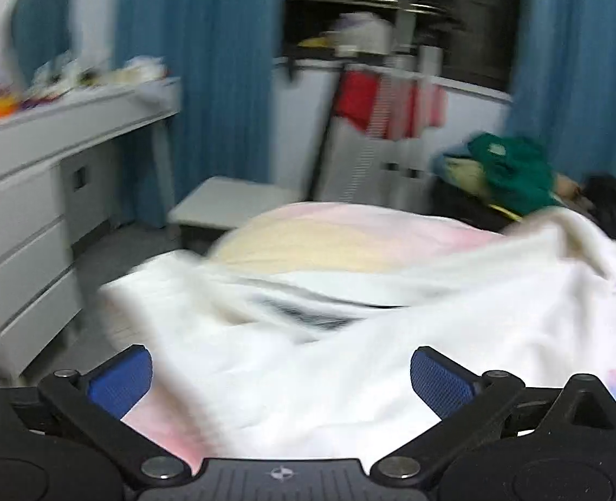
The range from the camera to the spot at pixel x=130, y=215 is 1.99 m.
The camera sees the spot at pixel x=160, y=131 at a depth of 1.79 m.
Between the spot at pixel x=420, y=181 and the spot at pixel x=505, y=224, the one closer to the camera is the spot at pixel x=505, y=224.
The photo places the spot at pixel x=455, y=426 at a depth of 0.07 m.
The camera is separated from the spot at pixel x=245, y=147 by 1.85 m.
